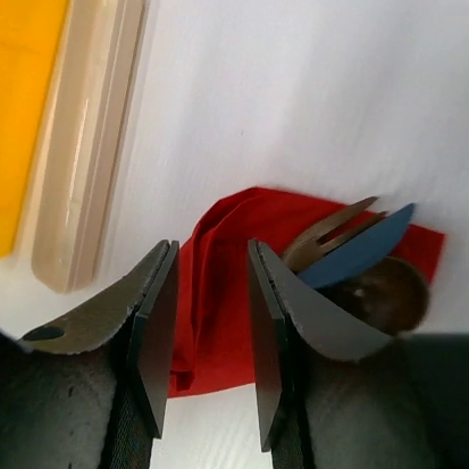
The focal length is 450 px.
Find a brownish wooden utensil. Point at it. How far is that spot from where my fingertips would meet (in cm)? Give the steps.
Where the fingertips would meet: at (212, 250), depth ≈ 14.9 cm
Brownish wooden utensil: at (316, 242), depth ≈ 18.6 cm
Forward = object depth - fingertip depth = 18.6 - 14.9 = 3.7 cm
Right of the fingertips ≈ 4.3 cm
Down from the fingertips ≈ 0.1 cm
Total distance = sqrt(forward^2 + right^2 + down^2) = sqrt(3.7^2 + 4.3^2 + 0.1^2) = 5.7 cm
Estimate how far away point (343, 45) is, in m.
0.19
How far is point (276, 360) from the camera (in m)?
0.08
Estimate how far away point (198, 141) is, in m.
0.24
